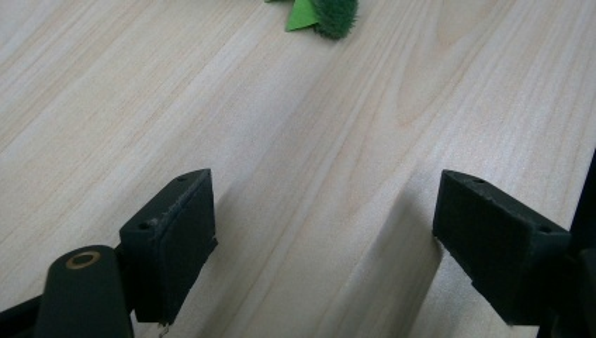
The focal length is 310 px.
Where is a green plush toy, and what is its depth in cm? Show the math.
Pixel: (328, 16)
Edge pixels: (288, 19), (354, 19)
Span in pixels = 354 − 288 = 66 px
True span ≈ 2.8 cm
Distance from the camera = focal length × true span / span in pixels = 310 × 2.8 / 66 = 13.2 cm
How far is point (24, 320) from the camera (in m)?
0.057
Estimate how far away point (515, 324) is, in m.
0.066
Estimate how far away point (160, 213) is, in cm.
6.3
